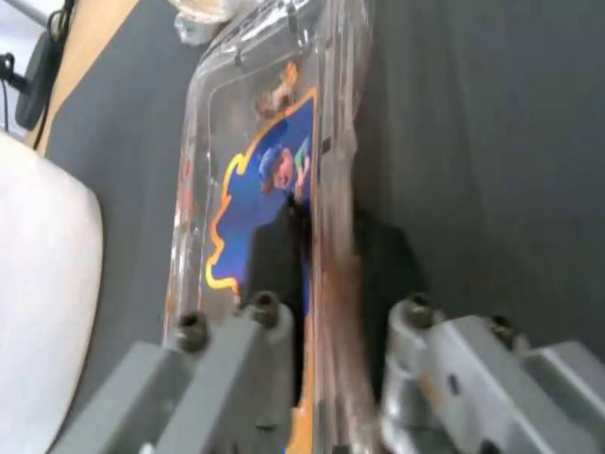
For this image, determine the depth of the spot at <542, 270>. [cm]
10
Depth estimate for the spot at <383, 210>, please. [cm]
13
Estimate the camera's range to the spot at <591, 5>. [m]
0.11
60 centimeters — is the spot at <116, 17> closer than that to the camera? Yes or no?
Yes.
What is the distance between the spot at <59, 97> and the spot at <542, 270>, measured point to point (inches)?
26
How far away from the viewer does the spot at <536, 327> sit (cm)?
10
